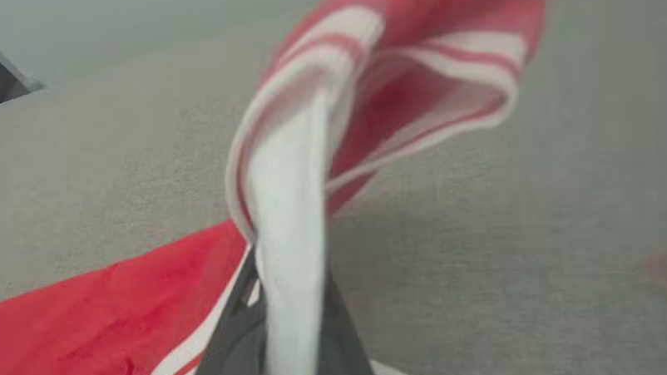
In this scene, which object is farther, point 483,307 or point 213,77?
point 213,77

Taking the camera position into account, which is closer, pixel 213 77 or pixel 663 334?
pixel 663 334

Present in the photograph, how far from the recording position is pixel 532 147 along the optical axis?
19.8 centimetres

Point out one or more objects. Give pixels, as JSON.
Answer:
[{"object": "white cloth", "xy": [287, 214]}]

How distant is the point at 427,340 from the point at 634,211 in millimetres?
94

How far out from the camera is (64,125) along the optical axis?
34.8 centimetres

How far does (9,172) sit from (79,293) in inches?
7.98

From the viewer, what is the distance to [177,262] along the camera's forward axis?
199mm

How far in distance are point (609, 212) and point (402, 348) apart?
0.10 m

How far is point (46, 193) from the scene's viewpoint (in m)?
0.28

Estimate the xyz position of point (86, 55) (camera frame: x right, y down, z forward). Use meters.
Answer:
(-0.454, -0.246, 0.717)

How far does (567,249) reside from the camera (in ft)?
0.55

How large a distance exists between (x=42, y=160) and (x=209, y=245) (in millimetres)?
225

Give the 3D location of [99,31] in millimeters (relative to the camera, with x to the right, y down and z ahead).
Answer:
(-406, -273, 679)

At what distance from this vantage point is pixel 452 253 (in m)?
0.18

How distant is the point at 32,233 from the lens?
0.849 ft

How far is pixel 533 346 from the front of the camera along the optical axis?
0.15 meters
